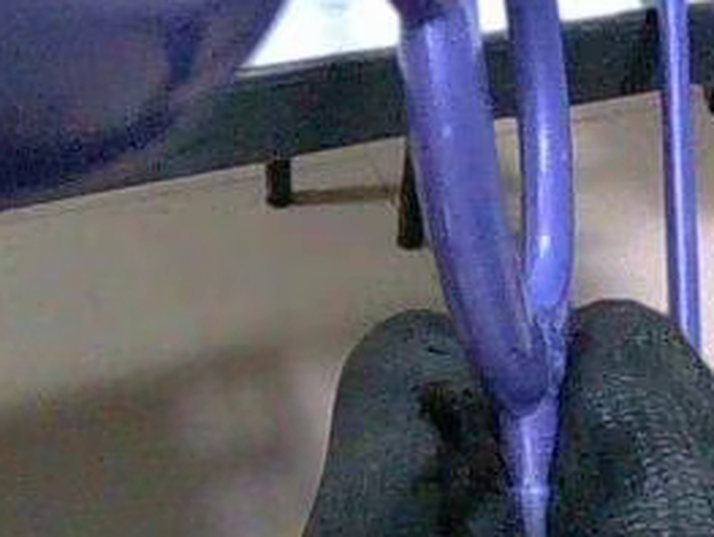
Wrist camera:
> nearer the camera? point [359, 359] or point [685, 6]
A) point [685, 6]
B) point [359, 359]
B)
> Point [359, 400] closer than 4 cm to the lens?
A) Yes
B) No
B)
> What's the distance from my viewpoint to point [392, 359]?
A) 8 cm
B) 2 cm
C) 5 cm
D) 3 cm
A)
